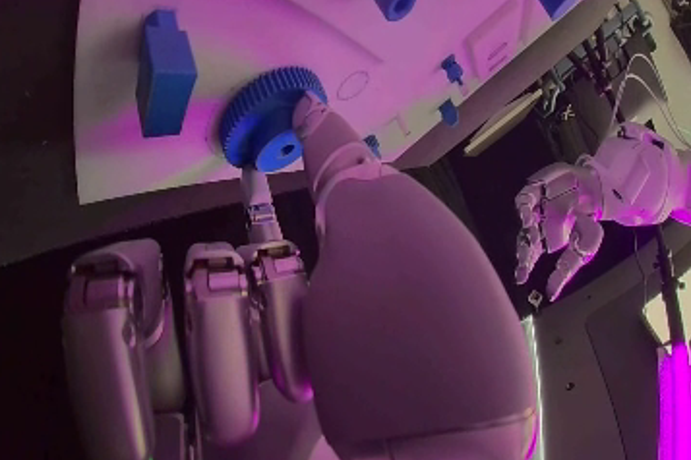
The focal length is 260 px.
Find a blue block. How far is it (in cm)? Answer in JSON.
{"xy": [163, 72], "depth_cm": 5.6}
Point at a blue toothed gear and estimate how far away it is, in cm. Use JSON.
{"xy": [271, 116], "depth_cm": 11.9}
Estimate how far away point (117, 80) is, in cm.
6.9
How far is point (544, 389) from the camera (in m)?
1.300
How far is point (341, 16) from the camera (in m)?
0.089
